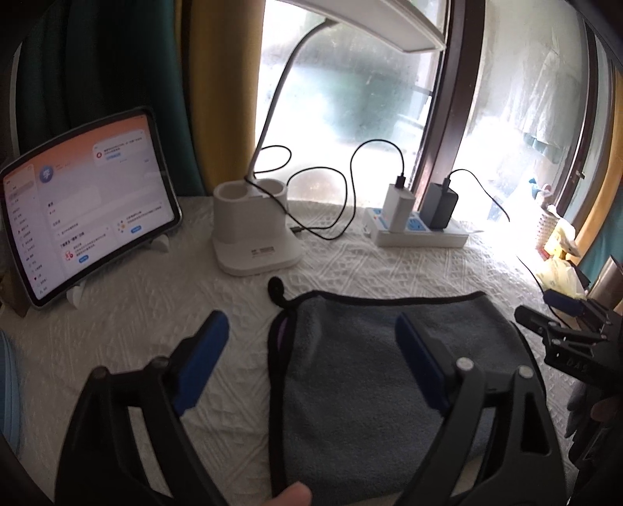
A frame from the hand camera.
Q: By how much does the camera's distance to the point at (370, 76) exceed its distance to the point at (160, 312)?
A. 39.8 cm
B. 17.3 cm
C. 26.3 cm
A: B.
Q: The point at (467, 267) or the point at (507, 191): which one is nearer the camera?
A. the point at (467, 267)
B. the point at (507, 191)
A: A.
Q: What's the camera's distance to the point at (422, 245)?
A. 34.5 cm
B. 20.4 cm
A: A.
